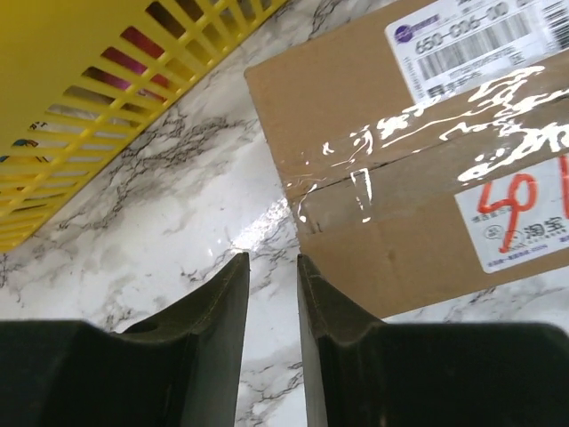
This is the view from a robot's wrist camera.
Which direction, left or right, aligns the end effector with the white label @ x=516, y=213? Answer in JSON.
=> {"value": "right"}
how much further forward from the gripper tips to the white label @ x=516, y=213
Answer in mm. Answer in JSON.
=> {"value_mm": 20}
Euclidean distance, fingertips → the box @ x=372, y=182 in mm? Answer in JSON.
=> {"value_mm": 62}
